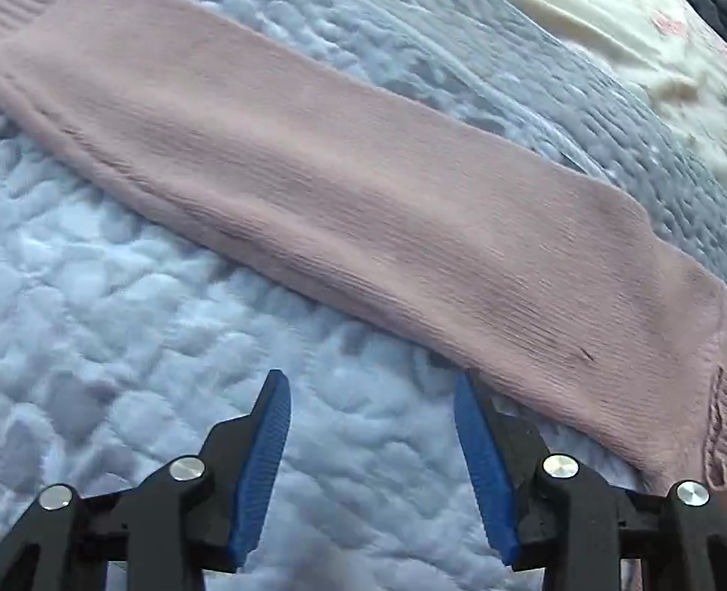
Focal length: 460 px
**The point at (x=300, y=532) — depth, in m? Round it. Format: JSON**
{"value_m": 0.13}

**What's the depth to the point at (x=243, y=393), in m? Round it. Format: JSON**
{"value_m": 0.14}

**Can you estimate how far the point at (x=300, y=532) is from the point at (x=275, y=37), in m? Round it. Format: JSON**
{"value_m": 0.23}

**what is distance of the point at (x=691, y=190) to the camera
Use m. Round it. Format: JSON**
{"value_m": 0.31}

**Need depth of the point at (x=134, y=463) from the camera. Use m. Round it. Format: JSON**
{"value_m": 0.12}

